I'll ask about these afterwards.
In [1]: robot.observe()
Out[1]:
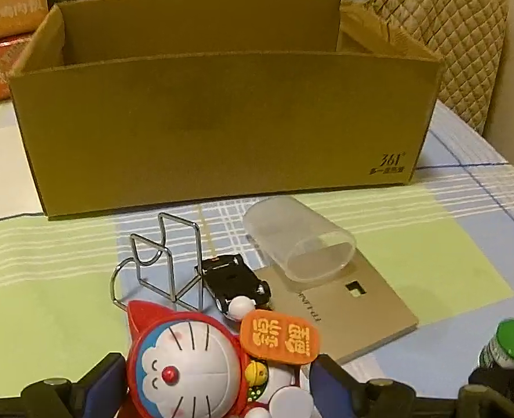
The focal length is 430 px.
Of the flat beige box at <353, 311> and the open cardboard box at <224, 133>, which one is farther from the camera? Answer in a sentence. That would be the open cardboard box.
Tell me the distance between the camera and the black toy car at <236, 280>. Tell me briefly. Approximately 27 centimeters.
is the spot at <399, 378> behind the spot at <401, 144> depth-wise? No
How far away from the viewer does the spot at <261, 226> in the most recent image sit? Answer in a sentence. That's 30 centimeters.
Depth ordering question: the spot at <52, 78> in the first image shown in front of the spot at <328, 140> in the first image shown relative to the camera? Yes
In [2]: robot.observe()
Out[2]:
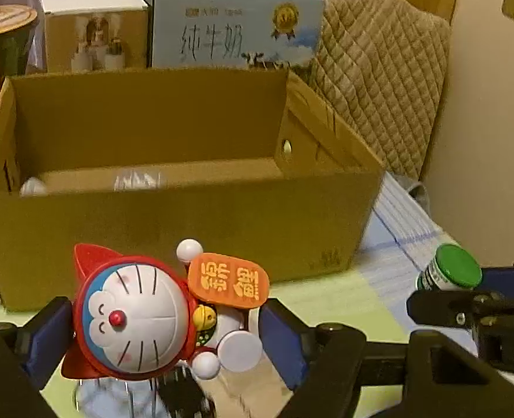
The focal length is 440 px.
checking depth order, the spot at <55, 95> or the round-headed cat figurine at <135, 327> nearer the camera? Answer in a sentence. I'd say the round-headed cat figurine at <135, 327>.
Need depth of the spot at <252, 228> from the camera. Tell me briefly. Roughly 35 centimeters from the viewpoint.
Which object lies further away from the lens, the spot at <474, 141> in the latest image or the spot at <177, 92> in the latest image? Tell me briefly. The spot at <474, 141> in the latest image, by depth.
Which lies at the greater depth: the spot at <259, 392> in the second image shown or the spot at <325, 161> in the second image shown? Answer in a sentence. The spot at <325, 161> in the second image shown is further away.
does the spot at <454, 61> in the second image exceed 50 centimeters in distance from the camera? Yes
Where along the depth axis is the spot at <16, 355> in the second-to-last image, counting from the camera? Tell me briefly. About 23 centimeters from the camera.
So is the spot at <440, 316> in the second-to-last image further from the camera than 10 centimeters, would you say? Yes
